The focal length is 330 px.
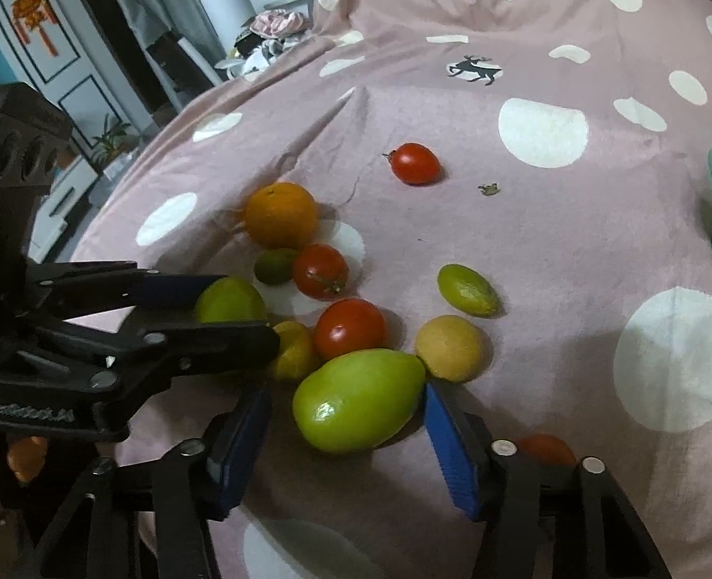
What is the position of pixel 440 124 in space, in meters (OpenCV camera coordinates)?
(0.065, -0.126, 0.220)

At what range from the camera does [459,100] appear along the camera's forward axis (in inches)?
8.37

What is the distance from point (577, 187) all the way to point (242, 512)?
245 mm

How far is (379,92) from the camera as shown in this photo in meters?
0.246

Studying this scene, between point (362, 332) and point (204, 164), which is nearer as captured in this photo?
point (362, 332)

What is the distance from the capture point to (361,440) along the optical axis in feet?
0.323

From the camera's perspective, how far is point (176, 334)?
94 mm

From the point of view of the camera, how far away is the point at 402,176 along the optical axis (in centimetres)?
19.9

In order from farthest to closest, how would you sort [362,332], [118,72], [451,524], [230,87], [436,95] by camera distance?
[118,72] → [230,87] → [436,95] → [362,332] → [451,524]

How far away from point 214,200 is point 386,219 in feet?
0.513

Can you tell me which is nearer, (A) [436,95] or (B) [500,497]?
(B) [500,497]

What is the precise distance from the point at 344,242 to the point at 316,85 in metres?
0.283

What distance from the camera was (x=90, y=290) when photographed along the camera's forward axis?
11.9 centimetres

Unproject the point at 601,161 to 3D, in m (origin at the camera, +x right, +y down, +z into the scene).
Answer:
(0.169, -0.089, 0.164)

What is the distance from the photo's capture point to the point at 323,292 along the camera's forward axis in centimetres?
15.8

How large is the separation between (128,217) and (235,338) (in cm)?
30.0

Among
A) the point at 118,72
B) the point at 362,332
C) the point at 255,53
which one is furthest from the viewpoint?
the point at 118,72

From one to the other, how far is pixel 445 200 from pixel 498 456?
0.154 metres

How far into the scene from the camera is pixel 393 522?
0.287ft

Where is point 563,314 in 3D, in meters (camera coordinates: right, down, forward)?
(0.093, 0.010, 0.124)

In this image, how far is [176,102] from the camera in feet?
3.878

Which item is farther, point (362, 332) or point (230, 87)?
point (230, 87)

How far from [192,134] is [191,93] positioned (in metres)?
1.042
